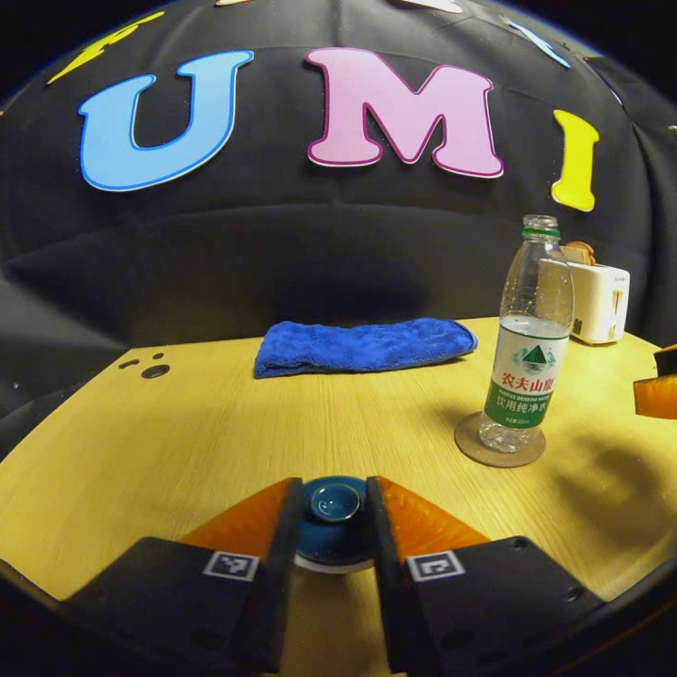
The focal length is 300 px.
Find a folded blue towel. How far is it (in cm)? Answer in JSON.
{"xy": [364, 346], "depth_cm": 47.8}
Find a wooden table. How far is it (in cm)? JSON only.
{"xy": [176, 432], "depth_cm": 29.8}
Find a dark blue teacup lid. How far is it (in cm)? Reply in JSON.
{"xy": [334, 508], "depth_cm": 11.4}
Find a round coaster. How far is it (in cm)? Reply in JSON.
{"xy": [500, 449], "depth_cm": 22.5}
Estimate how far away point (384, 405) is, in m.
0.33
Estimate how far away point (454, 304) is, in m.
0.56
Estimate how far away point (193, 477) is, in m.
0.23
